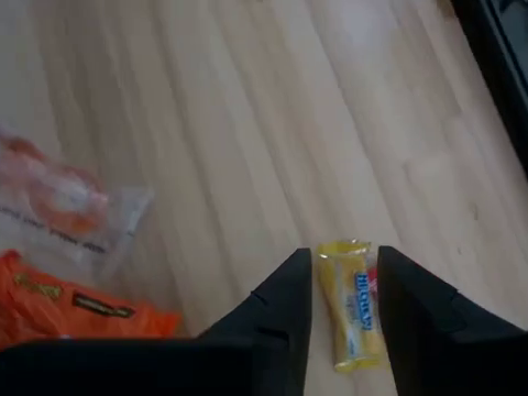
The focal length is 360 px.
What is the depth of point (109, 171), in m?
0.148
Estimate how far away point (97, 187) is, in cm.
14.4
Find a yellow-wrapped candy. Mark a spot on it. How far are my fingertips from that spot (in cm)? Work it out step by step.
Where the fingertips would meet: pixel (335, 261), depth ≈ 10.9 cm
Yellow-wrapped candy: pixel (343, 274), depth ≈ 17.8 cm
Ahead = object depth - fingertip depth = 17.8 - 10.9 = 6.9 cm
Right of the fingertips ≈ 1.1 cm
Down from the fingertips ≈ 1.8 cm
Distance = √(ahead² + right² + down²) = √(6.9² + 1.1² + 1.8²) = 7.2 cm
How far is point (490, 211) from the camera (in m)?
0.237
